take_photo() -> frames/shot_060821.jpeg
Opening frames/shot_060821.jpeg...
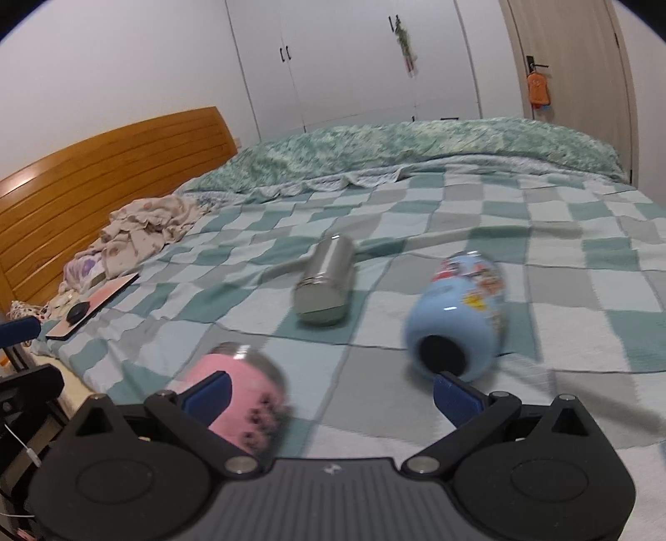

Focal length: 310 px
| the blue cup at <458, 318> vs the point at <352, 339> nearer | blue cup at <458, 318> |
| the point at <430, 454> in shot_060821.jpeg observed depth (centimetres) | 6.2 |
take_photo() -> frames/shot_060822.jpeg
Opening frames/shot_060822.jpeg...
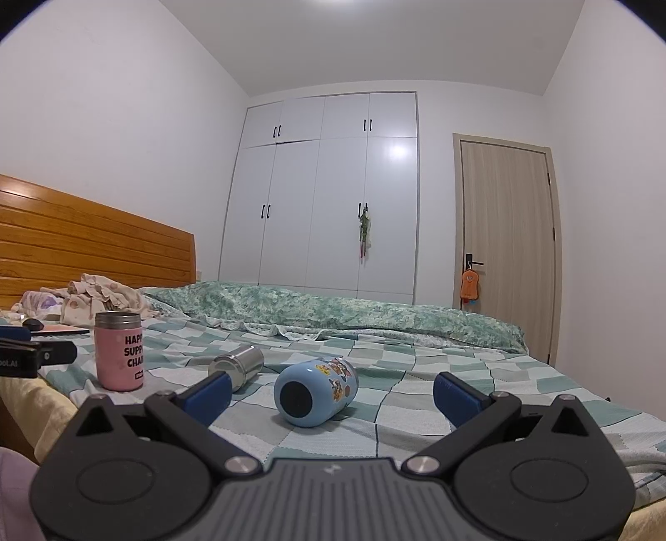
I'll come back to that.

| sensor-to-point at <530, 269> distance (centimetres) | 203.6 |
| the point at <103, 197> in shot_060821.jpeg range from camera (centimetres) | 110.4 |
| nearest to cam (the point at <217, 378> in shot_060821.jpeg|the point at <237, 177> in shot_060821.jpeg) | point at <217, 378> in shot_060821.jpeg |
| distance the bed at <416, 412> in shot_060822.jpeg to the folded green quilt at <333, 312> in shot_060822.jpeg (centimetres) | 82.0 |
